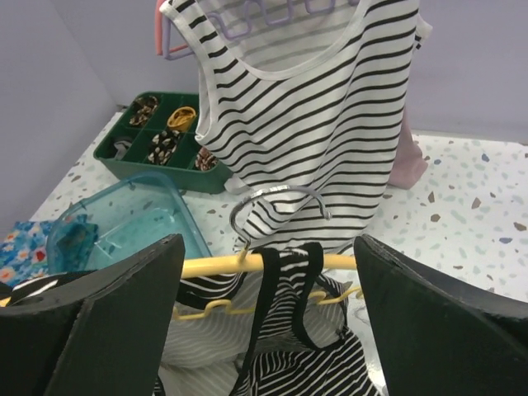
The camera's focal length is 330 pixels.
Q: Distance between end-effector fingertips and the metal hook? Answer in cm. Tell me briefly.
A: Close to 38.9 cm.
